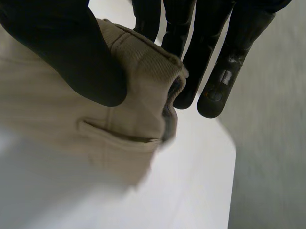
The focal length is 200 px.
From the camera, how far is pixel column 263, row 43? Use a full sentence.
In camera coordinates, pixel column 263, row 43 has a depth of 54.1 cm.
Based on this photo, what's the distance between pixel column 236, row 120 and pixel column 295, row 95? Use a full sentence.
The vector from pixel column 236, row 120 to pixel column 295, row 95 has a length of 17.4 cm.
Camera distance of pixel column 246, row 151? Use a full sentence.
In camera coordinates, pixel column 246, row 151 has a depth of 66.2 cm.
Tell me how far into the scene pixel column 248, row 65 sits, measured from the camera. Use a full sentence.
Measured from the camera, pixel column 248, row 65 is 57.2 cm away.
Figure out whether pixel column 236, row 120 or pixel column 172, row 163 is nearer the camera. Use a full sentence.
Between pixel column 172, row 163 and pixel column 236, row 120, the one closer to the camera is pixel column 172, row 163.
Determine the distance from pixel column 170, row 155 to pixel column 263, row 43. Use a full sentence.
The vector from pixel column 170, row 155 to pixel column 263, row 43 has a length of 41.3 cm.
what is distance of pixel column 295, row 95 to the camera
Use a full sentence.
In this image, the depth of pixel column 295, row 95 is roughly 55.1 cm.
